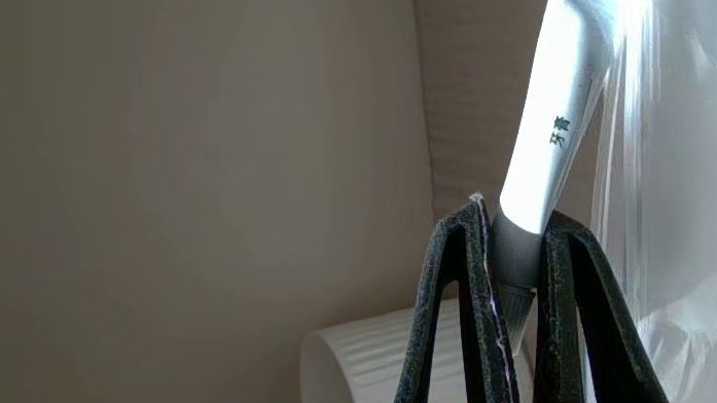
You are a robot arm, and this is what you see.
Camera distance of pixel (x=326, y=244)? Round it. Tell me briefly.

That's 16 inches.

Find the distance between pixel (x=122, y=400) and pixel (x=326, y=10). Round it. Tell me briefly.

Straight line: 9 inches.

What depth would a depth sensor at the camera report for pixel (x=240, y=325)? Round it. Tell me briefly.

Roughly 15 inches.

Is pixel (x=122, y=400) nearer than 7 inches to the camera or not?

No.

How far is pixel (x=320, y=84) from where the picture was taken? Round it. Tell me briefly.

It's roughly 16 inches from the lens.

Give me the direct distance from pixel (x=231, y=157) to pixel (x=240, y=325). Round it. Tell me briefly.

About 4 inches, straight-line.

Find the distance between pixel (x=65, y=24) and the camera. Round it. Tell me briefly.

14 inches.

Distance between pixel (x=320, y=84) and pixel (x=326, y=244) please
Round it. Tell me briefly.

Straight line: 4 inches.

